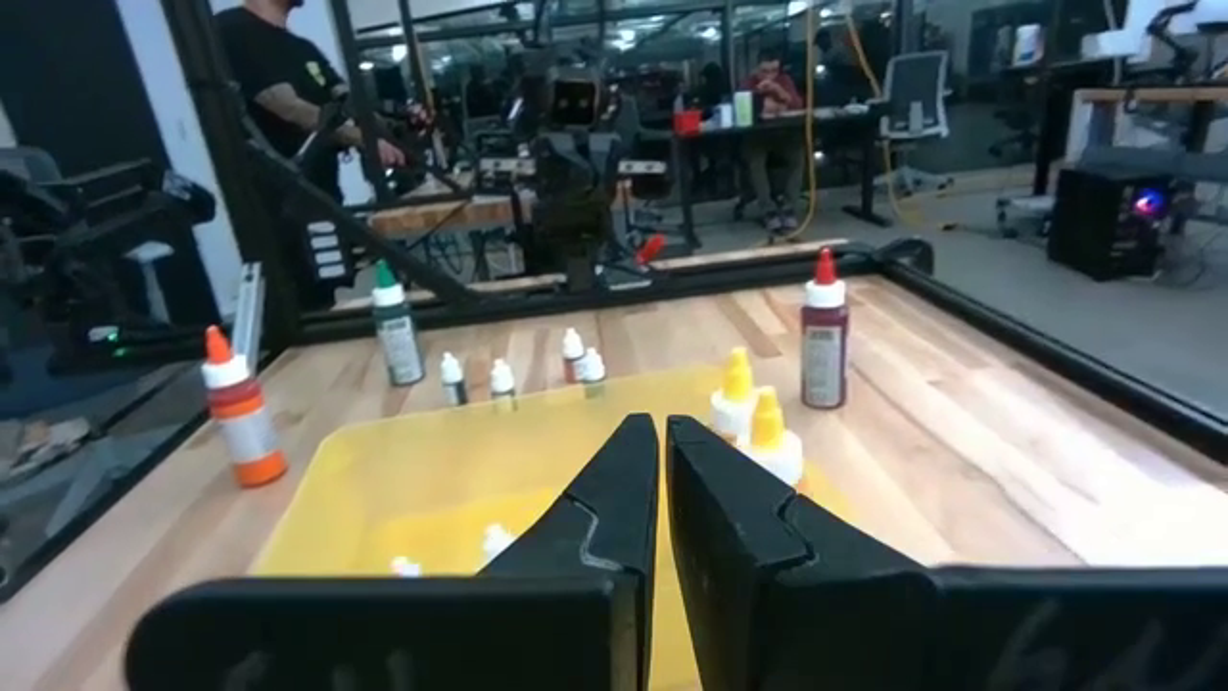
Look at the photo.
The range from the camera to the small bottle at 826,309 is 0.452 m.
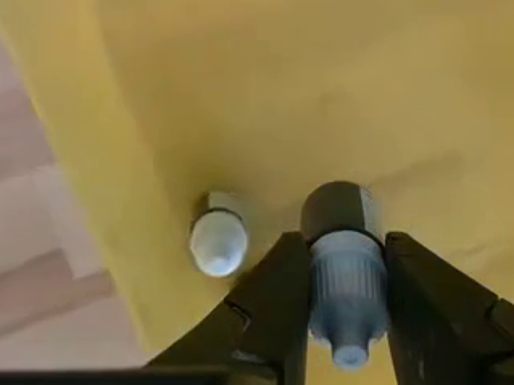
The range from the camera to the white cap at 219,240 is 0.163 m.
